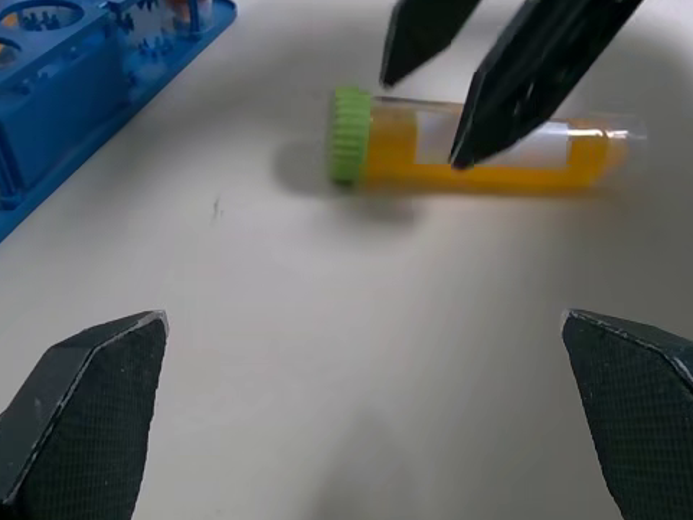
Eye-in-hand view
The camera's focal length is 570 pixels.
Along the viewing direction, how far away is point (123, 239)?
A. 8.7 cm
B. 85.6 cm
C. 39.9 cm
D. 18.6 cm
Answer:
D
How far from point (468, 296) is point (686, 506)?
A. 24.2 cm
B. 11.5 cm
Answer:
B
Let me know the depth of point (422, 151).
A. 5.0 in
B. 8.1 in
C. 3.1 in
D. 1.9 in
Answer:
B
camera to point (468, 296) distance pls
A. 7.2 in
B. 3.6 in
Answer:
A
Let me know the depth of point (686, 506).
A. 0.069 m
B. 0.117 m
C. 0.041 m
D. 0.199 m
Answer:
A
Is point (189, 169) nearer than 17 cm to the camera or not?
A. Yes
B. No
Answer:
B
